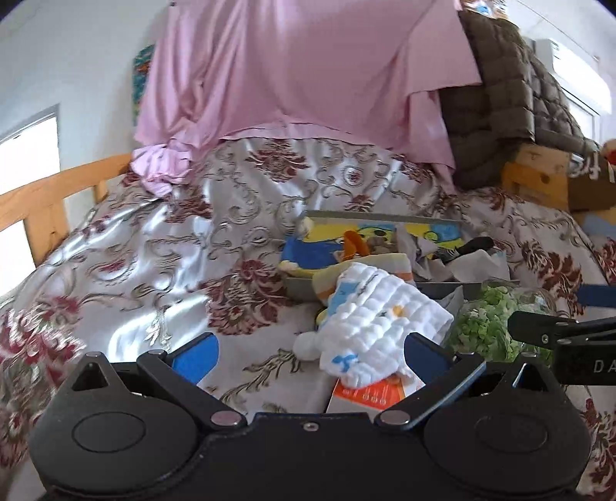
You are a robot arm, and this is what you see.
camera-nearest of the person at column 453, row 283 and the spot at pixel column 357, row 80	Not in the image.
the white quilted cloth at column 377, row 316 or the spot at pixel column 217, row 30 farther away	The spot at pixel column 217, row 30.
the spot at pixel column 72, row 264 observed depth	270 millimeters.
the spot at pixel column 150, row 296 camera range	274 millimeters.
